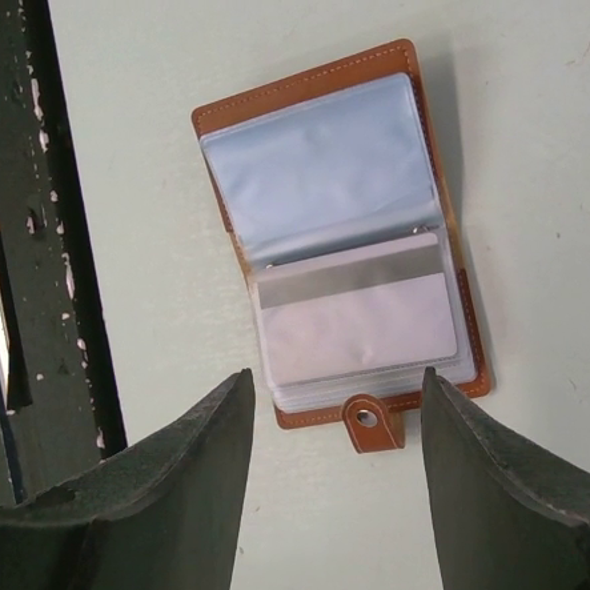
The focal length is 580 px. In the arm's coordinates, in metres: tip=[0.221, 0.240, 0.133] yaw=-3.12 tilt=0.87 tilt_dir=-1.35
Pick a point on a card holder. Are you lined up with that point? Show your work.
Card holder: at (318, 140)
Where the gripper would land, going straight down: (393, 347)
Offset right in the picture ~ -0.030 m
Offset up in the picture ~ 0.089 m
Picture right, in the arm's axes = (cos(yaw), sin(yaw)) = (cos(-3.12), sin(-3.12)) = (-1.000, -0.022)
Picture up, in the arm's axes = (-sin(yaw), cos(yaw)) = (0.022, -1.000)
Move = offset right * picture right + offset up * picture up = -0.030 * (-1.000, -0.022) + 0.089 * (0.022, -1.000) = (0.032, -0.088) m
Goal = tip + move = (0.221, 0.240) + (0.032, -0.088) = (0.253, 0.152) m
Distance to move = sqrt(0.032**2 + (-0.088)**2) = 0.094 m
Lined up (within 0.02 m)? 0.094 >= 0.02, so no
